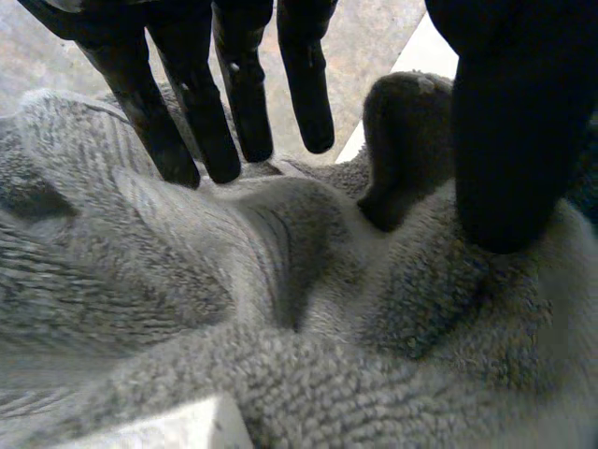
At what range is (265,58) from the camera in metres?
0.454

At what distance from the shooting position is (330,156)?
492 millimetres

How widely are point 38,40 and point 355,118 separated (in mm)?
384

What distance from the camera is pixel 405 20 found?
47.1 cm

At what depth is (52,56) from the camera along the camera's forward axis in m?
0.420

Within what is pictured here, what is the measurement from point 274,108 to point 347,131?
0.100 meters

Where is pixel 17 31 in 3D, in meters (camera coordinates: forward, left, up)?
(0.410, 0.318, 0.221)

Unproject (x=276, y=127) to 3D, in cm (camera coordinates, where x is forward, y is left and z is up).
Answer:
(47.7, 3.1, 13.0)

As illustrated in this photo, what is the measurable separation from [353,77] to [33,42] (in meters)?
0.379

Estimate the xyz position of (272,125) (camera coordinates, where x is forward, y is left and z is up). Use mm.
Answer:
(477, 36, 132)

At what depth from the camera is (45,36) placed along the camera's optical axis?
16.41 inches

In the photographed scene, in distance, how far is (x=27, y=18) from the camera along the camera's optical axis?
41.1 cm

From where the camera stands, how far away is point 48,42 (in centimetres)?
41.7

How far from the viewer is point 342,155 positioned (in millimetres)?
476

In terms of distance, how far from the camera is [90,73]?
1.412 ft
